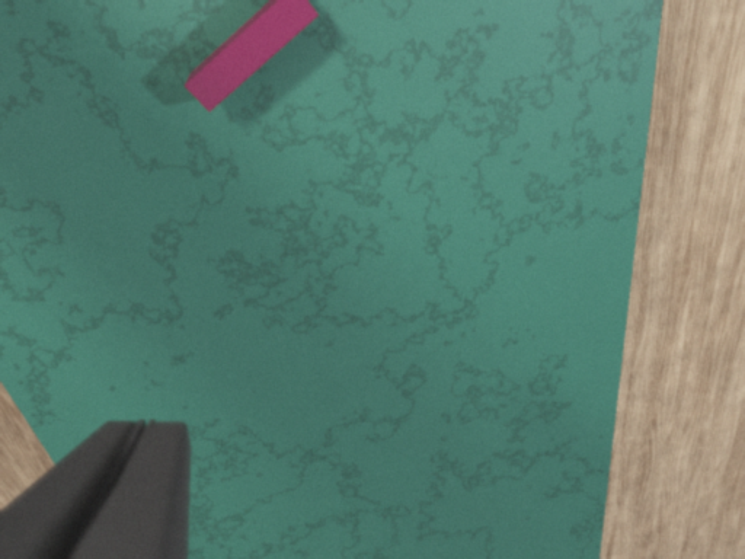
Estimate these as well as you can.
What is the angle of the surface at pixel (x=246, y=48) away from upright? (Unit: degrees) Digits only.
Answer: 90
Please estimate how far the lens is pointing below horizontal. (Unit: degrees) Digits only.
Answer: 58
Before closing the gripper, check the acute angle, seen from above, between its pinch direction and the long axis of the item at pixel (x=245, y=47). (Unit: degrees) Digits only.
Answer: 38
